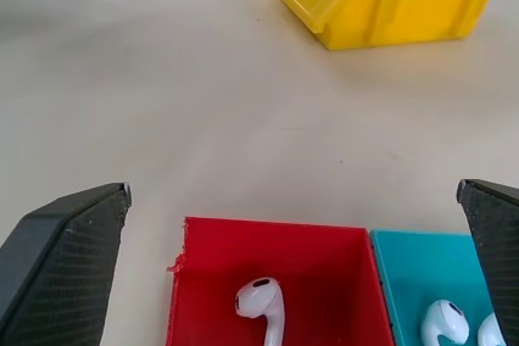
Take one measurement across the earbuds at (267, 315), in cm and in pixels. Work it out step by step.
Physical size ≈ 2.7 cm
Edges: (249, 283), (282, 341)
Size in the image = √((282 - 249)² + (341 - 283)²) = 67 px
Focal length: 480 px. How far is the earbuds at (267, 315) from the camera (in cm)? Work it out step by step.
Distance = focal length × physical size / size in the image = 480 × 2.7 / 67 = 19.3 cm
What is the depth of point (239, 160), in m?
0.273
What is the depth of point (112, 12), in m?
0.375
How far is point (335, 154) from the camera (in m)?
0.293
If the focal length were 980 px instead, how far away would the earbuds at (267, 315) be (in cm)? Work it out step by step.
Distance = focal length × physical size / size in the image = 980 × 2.7 / 67 = 39.5 cm
